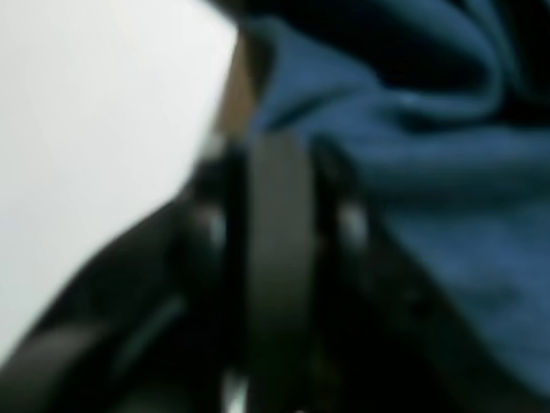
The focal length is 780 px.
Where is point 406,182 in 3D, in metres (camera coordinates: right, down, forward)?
(0.025, -0.004, 0.151)

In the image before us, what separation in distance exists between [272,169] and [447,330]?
33 mm

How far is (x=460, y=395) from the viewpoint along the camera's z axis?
71 millimetres

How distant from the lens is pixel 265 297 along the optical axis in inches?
3.71

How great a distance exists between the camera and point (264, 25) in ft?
0.52

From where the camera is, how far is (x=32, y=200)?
0.487ft

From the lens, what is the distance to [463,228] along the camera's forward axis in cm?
15.8

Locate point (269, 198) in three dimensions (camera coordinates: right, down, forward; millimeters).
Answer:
(-1, -1, 98)

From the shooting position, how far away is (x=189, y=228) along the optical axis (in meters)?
0.09

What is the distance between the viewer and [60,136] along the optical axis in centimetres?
15.1

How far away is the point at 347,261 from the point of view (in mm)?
90

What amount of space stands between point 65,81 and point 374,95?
0.06m

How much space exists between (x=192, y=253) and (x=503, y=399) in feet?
0.13

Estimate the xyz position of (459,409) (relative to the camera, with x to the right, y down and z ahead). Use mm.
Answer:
(16, 18, 69)

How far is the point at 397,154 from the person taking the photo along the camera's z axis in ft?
0.49
